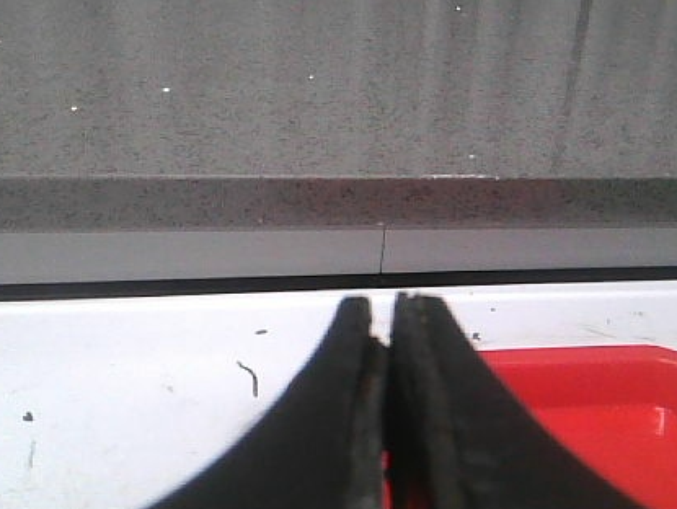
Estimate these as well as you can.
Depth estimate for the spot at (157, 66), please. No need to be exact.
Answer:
71 centimeters
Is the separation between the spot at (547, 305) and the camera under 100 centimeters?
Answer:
yes
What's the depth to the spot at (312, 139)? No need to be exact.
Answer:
60 centimeters
